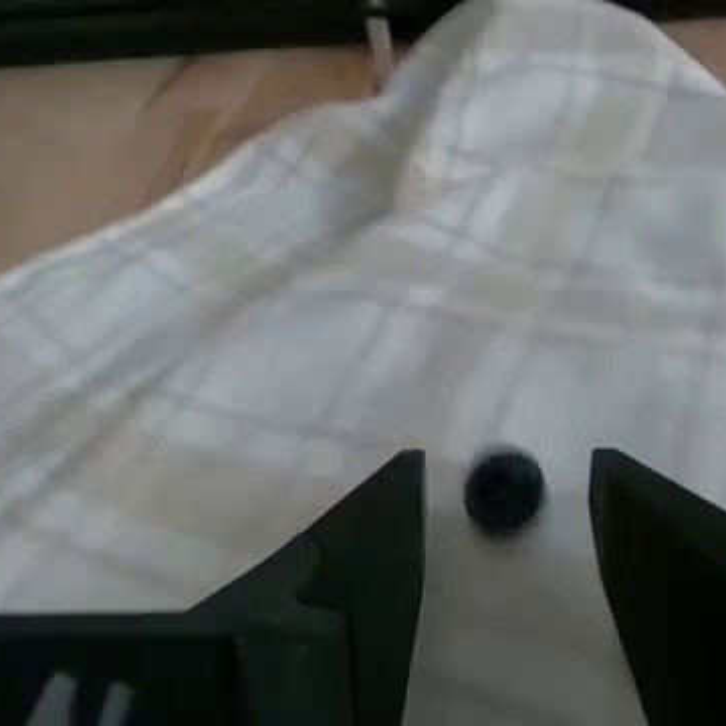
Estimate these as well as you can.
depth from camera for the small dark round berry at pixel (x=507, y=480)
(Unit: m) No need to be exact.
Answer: roughly 0.12 metres
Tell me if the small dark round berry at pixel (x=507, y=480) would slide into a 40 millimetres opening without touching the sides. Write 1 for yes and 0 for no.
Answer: 1
